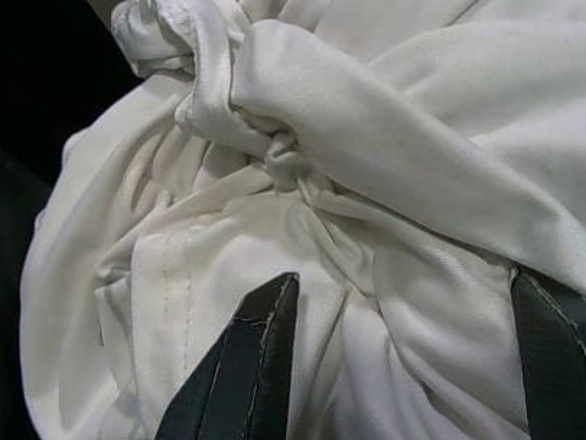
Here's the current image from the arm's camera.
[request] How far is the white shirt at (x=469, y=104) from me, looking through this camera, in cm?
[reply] Looks like 11.1 cm.
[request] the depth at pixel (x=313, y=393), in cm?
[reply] The camera is 12.1 cm from pixel (x=313, y=393).
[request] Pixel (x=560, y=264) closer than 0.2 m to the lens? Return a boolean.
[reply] true
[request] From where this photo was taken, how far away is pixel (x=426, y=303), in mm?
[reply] Somewhere near 116 mm.
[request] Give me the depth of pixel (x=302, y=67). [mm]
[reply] Pixel (x=302, y=67) sits about 121 mm away.
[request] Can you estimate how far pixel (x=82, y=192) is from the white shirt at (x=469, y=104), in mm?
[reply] About 111 mm.
